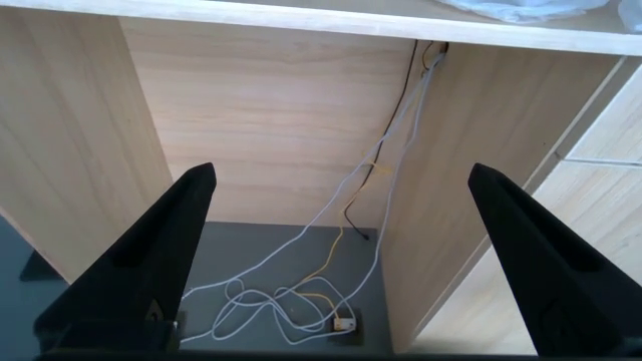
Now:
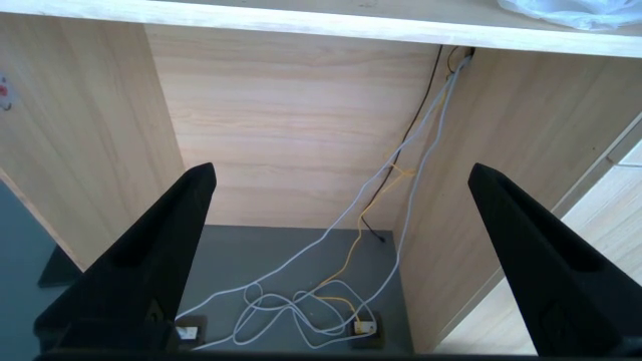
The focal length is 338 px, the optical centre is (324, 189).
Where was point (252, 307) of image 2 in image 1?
[232, 302]
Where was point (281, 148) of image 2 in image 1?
[261, 145]
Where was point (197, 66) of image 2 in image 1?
[173, 61]
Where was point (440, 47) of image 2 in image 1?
[415, 43]
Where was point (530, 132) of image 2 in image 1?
[492, 129]
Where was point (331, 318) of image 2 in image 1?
[311, 314]
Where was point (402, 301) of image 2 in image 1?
[383, 298]
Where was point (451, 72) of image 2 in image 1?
[426, 69]
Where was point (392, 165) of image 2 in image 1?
[372, 163]
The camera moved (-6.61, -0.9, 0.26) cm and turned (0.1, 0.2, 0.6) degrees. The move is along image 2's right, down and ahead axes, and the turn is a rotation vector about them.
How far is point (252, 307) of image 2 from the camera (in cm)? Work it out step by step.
Match in image 1: (232, 302)
Lens distortion: small
Corrected for the turn = (232, 302) rotated by (-0.1, -0.2, -0.6) degrees = (232, 304)
Shift in x = 232 − 252 = -20 px
Pixels from centre = 232 − 324 = -92 px
Depth = (focal length × move right − pixels from centre × move ahead) / shift = (338 × (-6.61) − (-92) × 0.26) / (-20) = (-2234.18 − (-23.92)) / (-20) = -2210.26 / (-20) = 110.5 cm
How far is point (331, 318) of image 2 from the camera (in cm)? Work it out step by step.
Match in image 1: (311, 314)
Lens distortion: small
Corrected for the turn = (311, 314) rotated by (-0.1, -0.2, -0.6) degrees = (311, 315)
Shift in x = 311 − 331 = -20 px
Pixels from centre = 311 − 324 = -13 px
Depth = (focal length × move right − pixels from centre × move ahead) / shift = (338 × (-6.61) − (-13) × 0.26) / (-20) = (-2234.18 − (-3.38)) / (-20) = -2230.8 / (-20) = 111.5 cm
